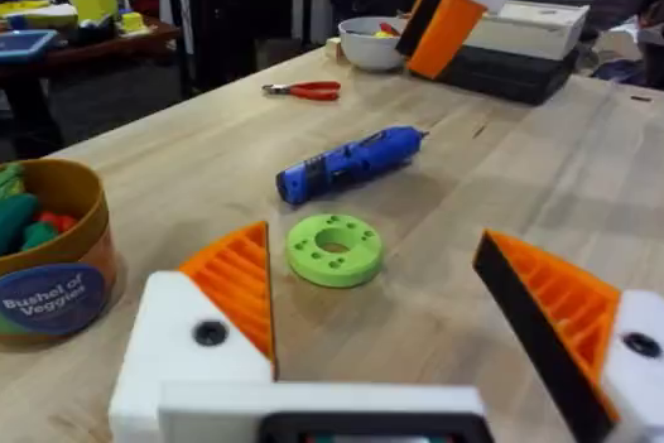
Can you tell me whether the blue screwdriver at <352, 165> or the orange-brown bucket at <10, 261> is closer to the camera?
the orange-brown bucket

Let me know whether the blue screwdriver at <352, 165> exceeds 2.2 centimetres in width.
yes

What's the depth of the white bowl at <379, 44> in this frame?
31.8 inches

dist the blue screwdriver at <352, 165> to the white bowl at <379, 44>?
15.3 inches

